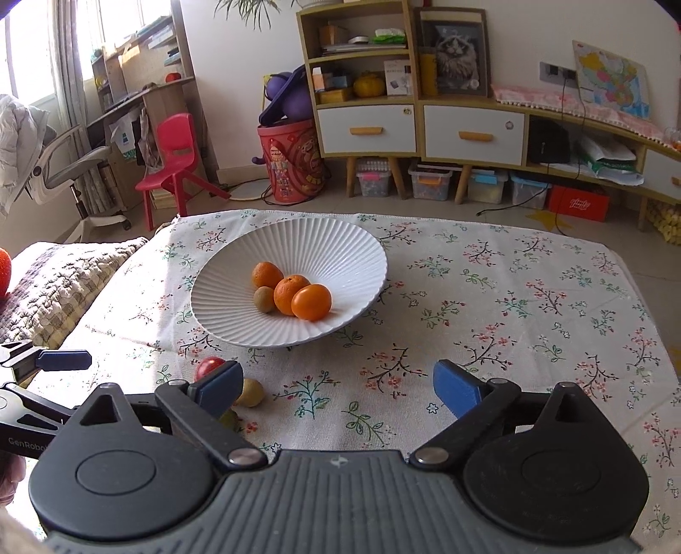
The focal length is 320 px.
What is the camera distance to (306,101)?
107.5cm

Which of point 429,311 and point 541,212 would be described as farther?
point 541,212

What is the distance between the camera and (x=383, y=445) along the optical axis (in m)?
0.214

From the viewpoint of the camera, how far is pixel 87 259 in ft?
1.395

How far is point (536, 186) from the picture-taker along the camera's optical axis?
3.308ft

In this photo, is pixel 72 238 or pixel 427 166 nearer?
pixel 427 166

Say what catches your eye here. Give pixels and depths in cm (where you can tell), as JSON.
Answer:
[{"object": "red tomato", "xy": [209, 367]}, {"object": "knitted cushion", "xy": [64, 281]}, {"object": "brown kiwi", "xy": [264, 299], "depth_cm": 32.1}, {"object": "white ribbed bowl", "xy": [340, 238], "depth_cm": 37.7}]

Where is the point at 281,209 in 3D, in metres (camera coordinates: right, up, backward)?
(-0.243, 0.347, -1.325)

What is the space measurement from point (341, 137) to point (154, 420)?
1202 millimetres

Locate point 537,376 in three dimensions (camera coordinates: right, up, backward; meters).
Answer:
(0.178, -0.077, -0.234)

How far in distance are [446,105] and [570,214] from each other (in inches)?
26.03

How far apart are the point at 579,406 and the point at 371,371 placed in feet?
0.681

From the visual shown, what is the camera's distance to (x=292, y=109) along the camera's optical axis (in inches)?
44.02

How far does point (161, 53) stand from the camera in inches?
50.93

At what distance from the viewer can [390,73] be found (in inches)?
39.53

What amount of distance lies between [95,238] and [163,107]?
0.867 metres

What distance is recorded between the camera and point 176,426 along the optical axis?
67 millimetres

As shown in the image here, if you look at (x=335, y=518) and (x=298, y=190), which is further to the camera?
(x=298, y=190)
